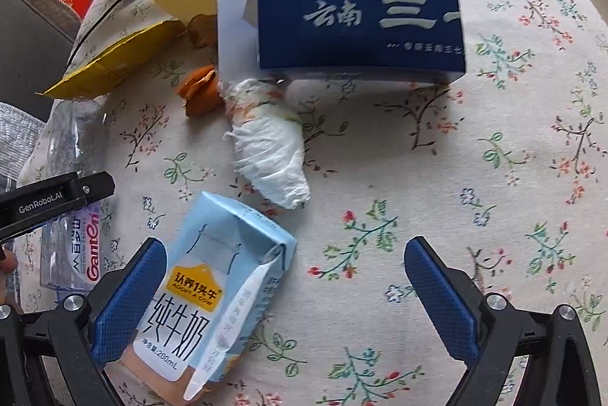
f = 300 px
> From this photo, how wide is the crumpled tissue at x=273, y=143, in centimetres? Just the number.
3.7
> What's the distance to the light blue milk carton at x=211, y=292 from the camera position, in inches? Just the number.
5.3
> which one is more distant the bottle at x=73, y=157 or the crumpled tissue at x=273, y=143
bottle
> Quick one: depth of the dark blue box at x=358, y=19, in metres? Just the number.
0.127
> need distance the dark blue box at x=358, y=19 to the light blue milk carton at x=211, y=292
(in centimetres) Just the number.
15.3
